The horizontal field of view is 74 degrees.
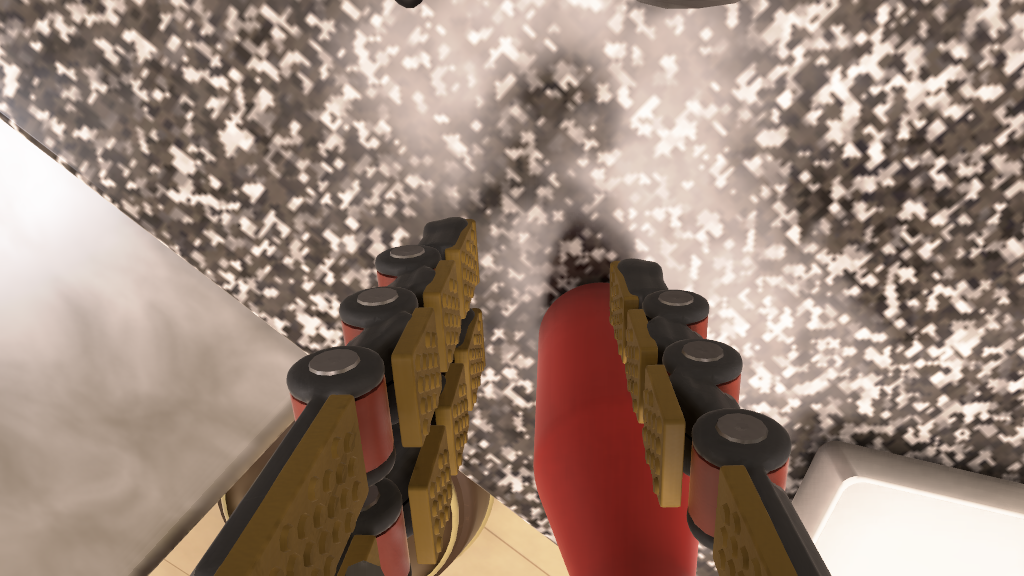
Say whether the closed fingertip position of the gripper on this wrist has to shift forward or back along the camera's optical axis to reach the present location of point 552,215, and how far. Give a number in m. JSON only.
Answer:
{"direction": "forward", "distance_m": 0.117}

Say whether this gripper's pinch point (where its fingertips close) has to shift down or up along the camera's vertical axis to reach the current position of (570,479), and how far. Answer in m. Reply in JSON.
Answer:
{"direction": "down", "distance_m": 0.045}

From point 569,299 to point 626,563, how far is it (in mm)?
137

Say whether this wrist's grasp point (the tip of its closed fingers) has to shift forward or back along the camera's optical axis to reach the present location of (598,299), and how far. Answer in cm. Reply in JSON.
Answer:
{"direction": "forward", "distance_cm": 10.6}

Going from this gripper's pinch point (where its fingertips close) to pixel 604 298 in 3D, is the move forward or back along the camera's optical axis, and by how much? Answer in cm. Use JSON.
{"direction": "forward", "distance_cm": 10.7}

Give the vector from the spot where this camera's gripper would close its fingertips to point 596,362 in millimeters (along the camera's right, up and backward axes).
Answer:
(20, -16, -58)

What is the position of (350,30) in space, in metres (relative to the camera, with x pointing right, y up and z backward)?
(-0.062, 0.100, -0.261)

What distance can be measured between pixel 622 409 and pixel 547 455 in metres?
0.027

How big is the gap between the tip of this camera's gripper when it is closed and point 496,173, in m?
0.125

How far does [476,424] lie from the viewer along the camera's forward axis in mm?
327

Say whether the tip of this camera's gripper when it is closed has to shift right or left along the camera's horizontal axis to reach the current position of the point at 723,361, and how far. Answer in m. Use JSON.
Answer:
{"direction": "right", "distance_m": 0.031}

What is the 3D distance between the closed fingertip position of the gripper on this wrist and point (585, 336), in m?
0.081

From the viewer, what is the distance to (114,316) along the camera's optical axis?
14.20 inches

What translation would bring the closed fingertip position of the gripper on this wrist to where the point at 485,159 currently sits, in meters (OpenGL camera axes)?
(-0.019, 0.062, -0.109)

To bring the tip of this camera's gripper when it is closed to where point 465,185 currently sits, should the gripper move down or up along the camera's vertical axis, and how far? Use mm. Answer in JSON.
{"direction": "up", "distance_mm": 52}

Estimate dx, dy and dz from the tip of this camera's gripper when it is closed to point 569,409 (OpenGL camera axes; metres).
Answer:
(0.010, -0.028, -0.040)

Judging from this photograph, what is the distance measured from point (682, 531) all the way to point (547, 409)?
6.2 cm

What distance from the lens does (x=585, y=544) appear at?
0.172m

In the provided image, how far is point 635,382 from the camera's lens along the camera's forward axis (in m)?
0.142

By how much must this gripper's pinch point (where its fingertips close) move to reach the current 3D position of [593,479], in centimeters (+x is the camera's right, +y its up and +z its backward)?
(1.4, -4.3, -1.5)
